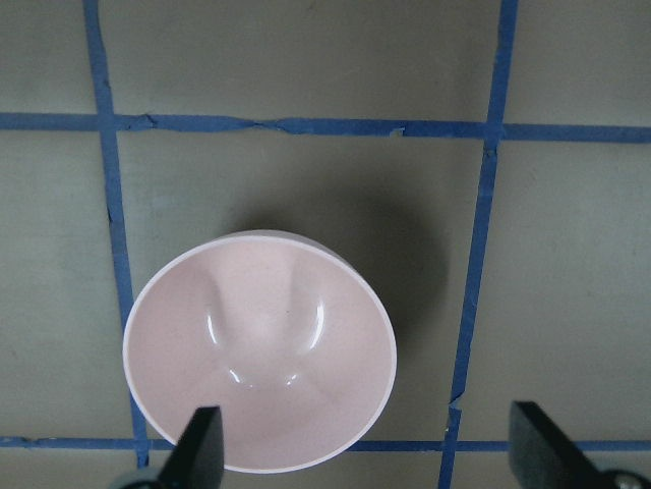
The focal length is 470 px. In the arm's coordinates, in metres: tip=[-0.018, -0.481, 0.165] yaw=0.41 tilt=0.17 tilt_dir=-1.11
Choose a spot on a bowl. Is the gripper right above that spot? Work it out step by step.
Bowl: pixel (260, 351)
Going straight down, the gripper lands at: (345, 284)
Error right in the image ≈ -0.058 m
Error up in the image ≈ -0.059 m
Image right, in the arm's axes = (cos(yaw), sin(yaw)) = (cos(0.41), sin(0.41)) = (0.917, 0.399)
Image up, in the arm's axes = (-sin(yaw), cos(yaw)) = (-0.399, 0.917)
Move = error right × image right + error up × image up = -0.058 × (0.917, 0.399) + (-0.059) × (-0.399, 0.917) = (-0.030, -0.077) m
Target = tip + move = (-0.018, -0.481) + (-0.030, -0.077) = (-0.048, -0.558) m
Distance to move = √((-0.030)² + (-0.077)²) = 0.083 m
Lined up (within 0.02 m)? 0.083 ≥ 0.02, so no
